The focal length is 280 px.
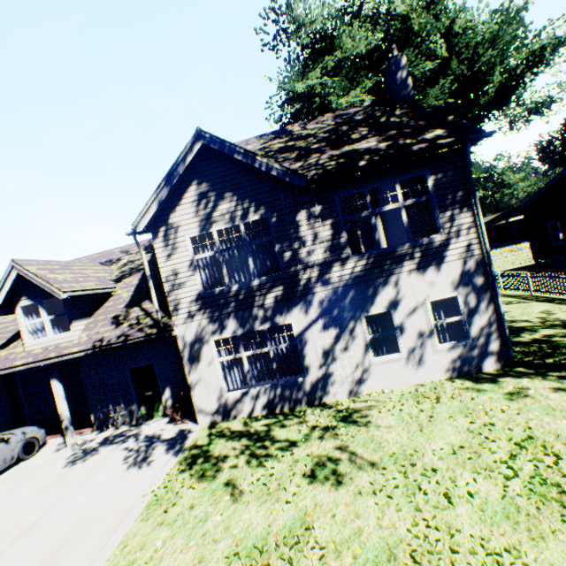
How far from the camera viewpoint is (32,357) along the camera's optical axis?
32.9 feet

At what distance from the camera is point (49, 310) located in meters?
10.6

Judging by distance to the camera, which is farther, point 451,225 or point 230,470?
point 451,225

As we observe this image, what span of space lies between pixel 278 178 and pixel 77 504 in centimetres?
1027

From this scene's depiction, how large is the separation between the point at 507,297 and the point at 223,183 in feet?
56.7

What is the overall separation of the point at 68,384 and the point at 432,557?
586 inches

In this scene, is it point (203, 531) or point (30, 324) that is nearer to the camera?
point (203, 531)

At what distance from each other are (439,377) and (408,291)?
9.34 feet

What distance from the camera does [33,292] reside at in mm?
10273

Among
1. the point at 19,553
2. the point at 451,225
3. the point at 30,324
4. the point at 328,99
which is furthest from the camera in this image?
the point at 328,99

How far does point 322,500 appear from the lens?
5.31 meters

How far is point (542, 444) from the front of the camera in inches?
209

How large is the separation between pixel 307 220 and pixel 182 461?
7820mm

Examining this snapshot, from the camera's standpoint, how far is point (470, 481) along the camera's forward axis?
16.3 ft

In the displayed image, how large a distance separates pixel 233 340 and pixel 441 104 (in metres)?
40.5

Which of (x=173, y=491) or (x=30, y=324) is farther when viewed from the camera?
(x=30, y=324)

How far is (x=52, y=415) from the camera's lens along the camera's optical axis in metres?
13.0

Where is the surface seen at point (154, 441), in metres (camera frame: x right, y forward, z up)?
(-4.21, 9.27, -5.20)

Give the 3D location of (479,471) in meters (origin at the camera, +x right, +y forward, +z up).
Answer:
(3.55, 5.11, -3.41)

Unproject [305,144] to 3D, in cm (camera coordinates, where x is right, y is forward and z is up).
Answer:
(90, 1127, 551)

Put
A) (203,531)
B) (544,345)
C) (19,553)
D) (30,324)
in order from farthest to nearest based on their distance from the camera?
(30,324), (544,345), (19,553), (203,531)

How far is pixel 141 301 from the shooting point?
1091 cm

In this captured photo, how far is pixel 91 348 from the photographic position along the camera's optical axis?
31.8ft
